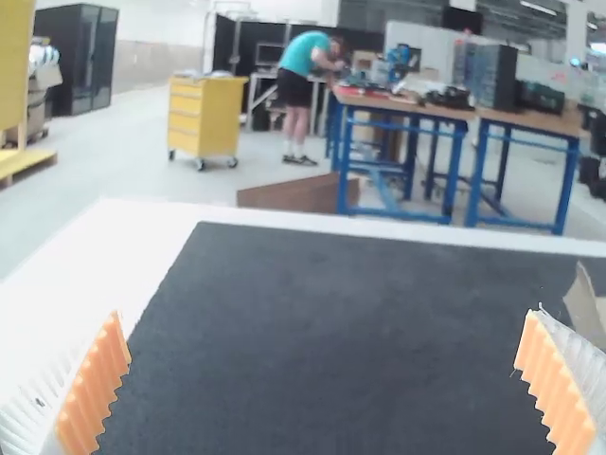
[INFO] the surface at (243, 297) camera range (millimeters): 698
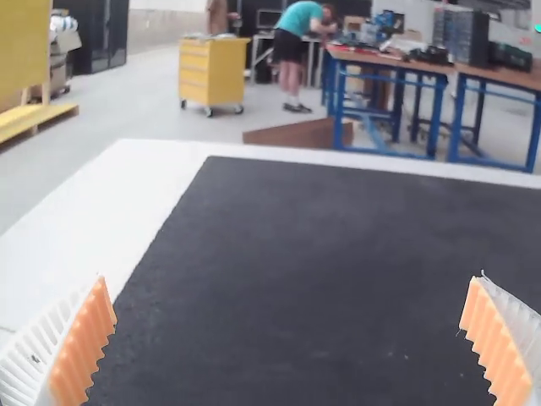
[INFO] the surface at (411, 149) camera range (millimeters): 3964
